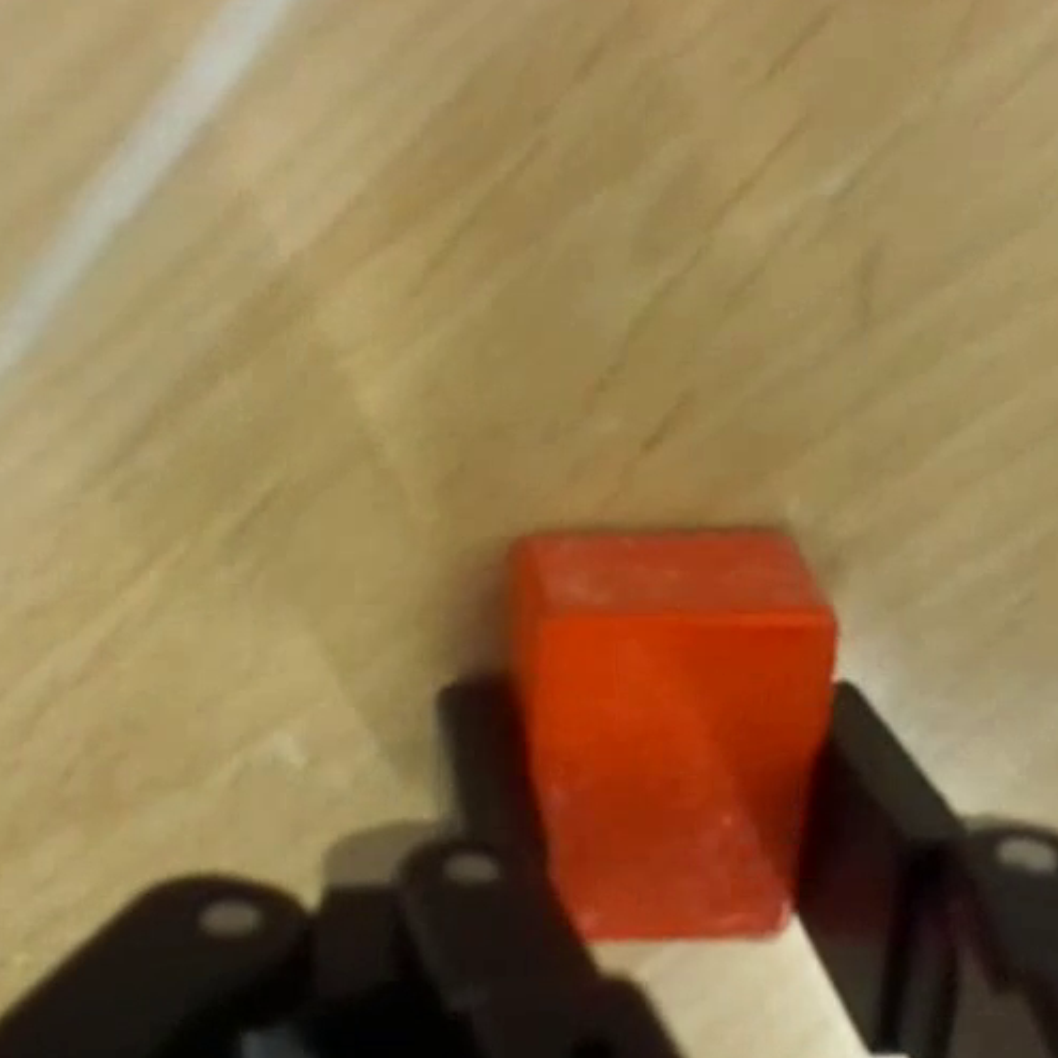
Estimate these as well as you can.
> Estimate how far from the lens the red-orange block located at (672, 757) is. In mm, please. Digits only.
146
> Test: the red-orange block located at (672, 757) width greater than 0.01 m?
yep
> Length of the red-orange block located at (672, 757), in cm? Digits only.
4.0
